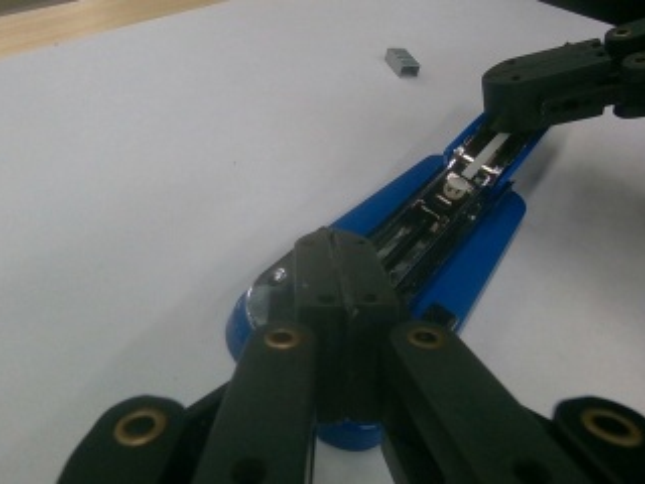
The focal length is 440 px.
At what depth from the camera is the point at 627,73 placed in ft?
0.498

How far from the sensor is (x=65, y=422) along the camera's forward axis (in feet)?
0.355

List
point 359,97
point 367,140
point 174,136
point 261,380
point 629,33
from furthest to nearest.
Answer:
point 359,97 → point 367,140 → point 174,136 → point 629,33 → point 261,380

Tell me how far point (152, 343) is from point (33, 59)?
18.8 centimetres

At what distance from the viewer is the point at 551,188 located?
8.81 inches

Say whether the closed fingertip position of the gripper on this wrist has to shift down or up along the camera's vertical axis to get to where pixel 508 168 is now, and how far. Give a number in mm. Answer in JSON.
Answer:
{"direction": "up", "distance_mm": 36}

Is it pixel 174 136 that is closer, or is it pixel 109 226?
pixel 109 226

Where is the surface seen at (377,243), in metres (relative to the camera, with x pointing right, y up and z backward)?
(0.018, 0.000, -0.145)

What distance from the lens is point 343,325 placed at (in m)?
0.080

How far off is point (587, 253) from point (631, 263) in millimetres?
19

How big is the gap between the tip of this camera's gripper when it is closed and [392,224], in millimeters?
46

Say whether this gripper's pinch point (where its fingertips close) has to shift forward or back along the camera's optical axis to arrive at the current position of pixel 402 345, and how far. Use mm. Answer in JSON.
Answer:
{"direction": "back", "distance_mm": 44}

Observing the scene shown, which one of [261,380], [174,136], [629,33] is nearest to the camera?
[261,380]

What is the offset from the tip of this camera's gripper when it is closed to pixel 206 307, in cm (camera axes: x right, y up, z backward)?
(-3.8, -1.4, -2.6)

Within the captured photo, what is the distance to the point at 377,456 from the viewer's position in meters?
0.119

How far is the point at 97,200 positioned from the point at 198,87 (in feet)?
0.320

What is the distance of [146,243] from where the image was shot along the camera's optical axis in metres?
0.153

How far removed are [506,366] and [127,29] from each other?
0.274m

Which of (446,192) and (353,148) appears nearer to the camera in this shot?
(446,192)

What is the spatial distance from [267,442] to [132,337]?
0.092 metres

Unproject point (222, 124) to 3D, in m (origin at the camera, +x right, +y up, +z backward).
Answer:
(-0.049, 0.058, -0.211)

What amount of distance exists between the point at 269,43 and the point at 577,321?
233mm

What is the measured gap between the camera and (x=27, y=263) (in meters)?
0.138

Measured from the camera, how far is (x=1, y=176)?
16.1 cm

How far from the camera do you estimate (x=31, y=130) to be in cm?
18.2

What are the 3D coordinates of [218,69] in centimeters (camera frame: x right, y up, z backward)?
(-6.0, 9.9, -24.6)
